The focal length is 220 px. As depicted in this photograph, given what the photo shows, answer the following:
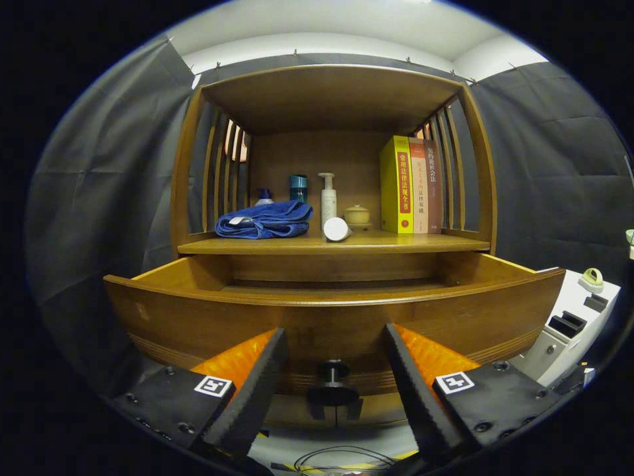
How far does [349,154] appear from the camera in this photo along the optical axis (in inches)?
27.99

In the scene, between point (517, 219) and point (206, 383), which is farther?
point (517, 219)

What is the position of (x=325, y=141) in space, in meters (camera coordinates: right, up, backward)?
(0.025, 0.401, -0.715)

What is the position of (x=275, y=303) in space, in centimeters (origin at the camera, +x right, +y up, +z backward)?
(-3.2, -5.5, -15.1)

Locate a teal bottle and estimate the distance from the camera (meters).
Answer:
[298,188], 0.671 meters

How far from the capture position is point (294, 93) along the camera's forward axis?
434mm

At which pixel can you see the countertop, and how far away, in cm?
[383, 243], 34.8 cm

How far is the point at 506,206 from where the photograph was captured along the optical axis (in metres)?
1.082

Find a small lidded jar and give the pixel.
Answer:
[357, 215]

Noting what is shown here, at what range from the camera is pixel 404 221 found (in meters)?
0.515

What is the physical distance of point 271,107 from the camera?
0.506 meters

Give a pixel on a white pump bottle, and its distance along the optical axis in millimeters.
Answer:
(327, 198), 678 millimeters

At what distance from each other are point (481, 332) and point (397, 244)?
21.4cm

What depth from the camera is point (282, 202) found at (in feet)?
1.707

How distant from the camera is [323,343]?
0.150m

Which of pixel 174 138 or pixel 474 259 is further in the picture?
pixel 174 138

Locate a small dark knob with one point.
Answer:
(333, 371)

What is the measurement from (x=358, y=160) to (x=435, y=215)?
361mm

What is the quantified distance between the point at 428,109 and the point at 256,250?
0.628m

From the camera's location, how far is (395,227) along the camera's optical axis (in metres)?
0.545

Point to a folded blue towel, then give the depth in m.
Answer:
(264, 220), 0.456 m

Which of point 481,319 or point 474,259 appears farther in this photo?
point 474,259

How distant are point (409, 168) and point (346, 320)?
1.642ft
